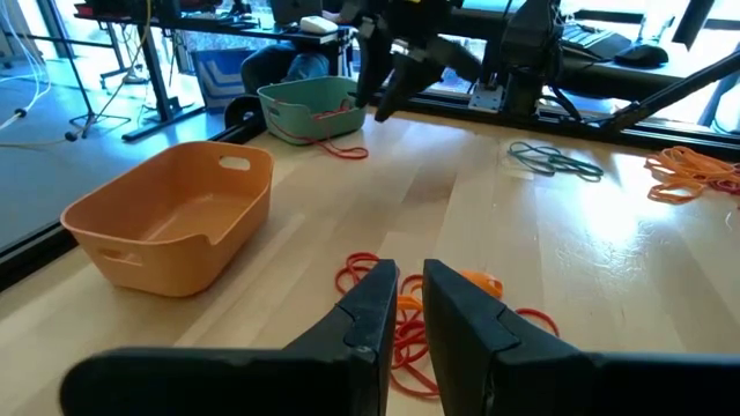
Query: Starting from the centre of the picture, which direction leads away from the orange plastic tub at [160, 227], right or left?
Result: Right.
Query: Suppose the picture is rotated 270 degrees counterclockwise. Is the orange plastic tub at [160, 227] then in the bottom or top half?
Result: Top.
